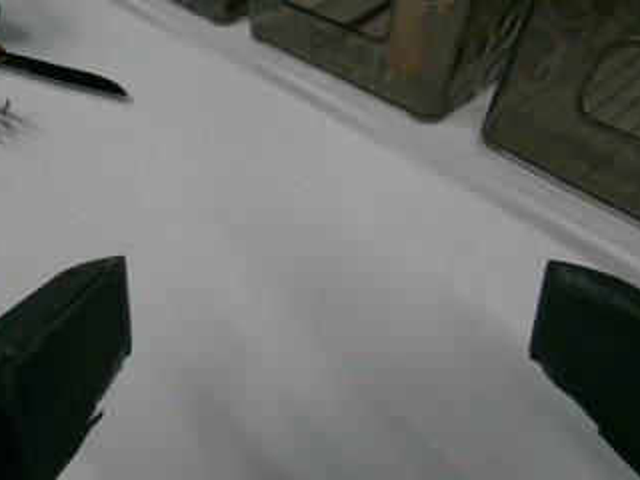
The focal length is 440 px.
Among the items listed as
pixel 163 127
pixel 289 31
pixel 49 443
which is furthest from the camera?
pixel 289 31

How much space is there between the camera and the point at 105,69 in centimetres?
26.3

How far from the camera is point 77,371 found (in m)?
0.07

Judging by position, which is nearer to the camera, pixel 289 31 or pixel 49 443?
pixel 49 443

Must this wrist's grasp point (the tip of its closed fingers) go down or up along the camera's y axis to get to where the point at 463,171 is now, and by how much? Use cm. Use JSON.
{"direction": "up", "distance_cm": 3.8}

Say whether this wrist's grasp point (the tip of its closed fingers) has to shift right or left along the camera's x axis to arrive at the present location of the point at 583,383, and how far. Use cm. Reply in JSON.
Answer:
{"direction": "right", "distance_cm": 4.7}

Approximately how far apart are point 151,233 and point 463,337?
4.93 inches

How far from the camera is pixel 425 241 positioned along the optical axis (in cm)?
17.6

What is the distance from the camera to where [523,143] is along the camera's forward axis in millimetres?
201

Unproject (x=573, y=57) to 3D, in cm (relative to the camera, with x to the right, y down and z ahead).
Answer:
(9.4, -6.8, 16.9)

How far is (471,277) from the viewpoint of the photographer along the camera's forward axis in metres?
0.17

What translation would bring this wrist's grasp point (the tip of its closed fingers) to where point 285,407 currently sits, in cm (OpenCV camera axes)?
(-1.1, 4.4, 1.8)

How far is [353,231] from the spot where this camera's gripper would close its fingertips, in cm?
6.7

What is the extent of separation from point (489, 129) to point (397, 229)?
0.244 ft

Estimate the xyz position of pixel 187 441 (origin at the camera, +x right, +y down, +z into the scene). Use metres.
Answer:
(-0.039, 0.058, 0.123)

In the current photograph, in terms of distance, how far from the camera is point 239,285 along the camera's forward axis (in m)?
0.16

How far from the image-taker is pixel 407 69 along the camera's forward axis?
0.22m

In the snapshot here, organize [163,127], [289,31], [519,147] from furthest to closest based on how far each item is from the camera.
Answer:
[289,31] → [163,127] → [519,147]

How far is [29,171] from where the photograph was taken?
19.9 cm

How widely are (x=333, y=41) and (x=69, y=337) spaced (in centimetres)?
22.0

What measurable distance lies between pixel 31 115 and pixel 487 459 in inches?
10.53

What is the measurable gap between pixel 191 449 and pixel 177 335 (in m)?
0.04

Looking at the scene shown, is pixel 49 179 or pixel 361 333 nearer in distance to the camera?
pixel 361 333

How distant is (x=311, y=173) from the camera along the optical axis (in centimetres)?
20.1

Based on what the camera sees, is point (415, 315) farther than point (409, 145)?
No

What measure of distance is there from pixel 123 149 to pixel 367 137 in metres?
0.12

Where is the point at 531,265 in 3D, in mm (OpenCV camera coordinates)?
(79, 9, 169)
